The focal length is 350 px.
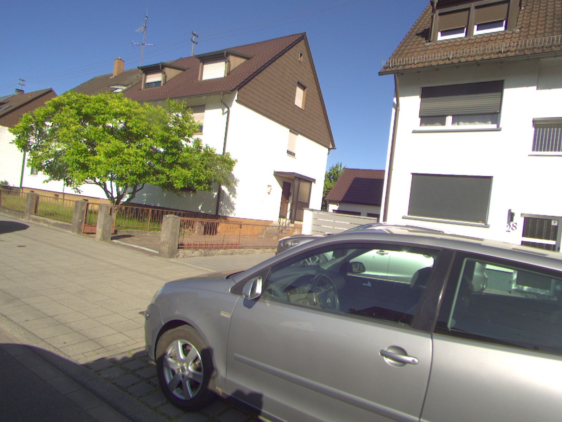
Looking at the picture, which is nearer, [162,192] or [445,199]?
[445,199]

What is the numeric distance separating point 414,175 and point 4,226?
1314 cm

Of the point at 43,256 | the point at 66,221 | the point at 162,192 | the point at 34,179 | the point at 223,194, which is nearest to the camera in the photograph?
the point at 43,256

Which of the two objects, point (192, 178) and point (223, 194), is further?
point (223, 194)

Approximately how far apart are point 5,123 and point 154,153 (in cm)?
2885

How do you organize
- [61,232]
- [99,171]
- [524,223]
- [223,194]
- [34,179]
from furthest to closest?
[34,179]
[223,194]
[99,171]
[61,232]
[524,223]

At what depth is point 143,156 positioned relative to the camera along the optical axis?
12.8 m

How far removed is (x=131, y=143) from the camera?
13547 mm

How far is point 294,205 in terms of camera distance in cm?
1873

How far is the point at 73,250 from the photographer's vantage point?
8502 millimetres

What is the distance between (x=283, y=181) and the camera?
19.3 meters

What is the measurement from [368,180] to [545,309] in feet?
83.6

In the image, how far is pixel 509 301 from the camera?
2.61 metres

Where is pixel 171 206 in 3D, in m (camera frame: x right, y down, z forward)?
(-5.53, -0.21, 17.96)

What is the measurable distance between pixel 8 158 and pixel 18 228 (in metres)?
30.6

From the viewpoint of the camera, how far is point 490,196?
9699 mm

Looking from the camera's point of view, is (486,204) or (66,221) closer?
(486,204)

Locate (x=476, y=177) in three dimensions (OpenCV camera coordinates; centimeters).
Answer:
(581, -96, 999)

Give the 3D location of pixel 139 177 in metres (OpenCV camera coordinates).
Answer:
(-4.87, -1.13, 12.42)

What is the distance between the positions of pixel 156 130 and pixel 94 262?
684 cm

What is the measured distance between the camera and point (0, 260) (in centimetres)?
689

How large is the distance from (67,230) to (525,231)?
13.8 metres

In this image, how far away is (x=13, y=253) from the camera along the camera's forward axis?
763cm
